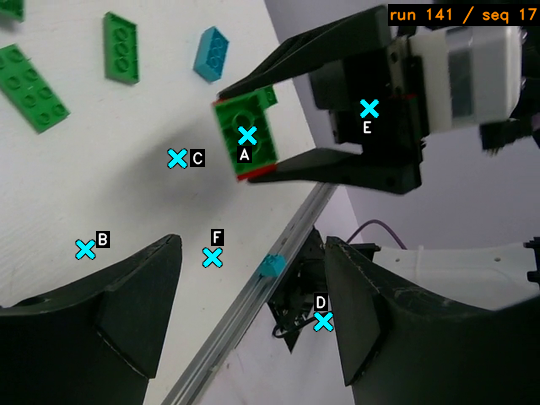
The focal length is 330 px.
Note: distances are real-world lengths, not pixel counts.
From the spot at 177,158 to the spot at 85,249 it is 5.9 in.
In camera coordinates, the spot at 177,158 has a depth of 15.8 in.
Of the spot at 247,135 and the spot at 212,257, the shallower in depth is the spot at 247,135.
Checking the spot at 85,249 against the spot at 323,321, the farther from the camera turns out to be the spot at 323,321.
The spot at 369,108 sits 8.8 in from the camera.
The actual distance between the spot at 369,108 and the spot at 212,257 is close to 11.3 in.
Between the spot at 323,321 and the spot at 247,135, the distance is 21.6 in.
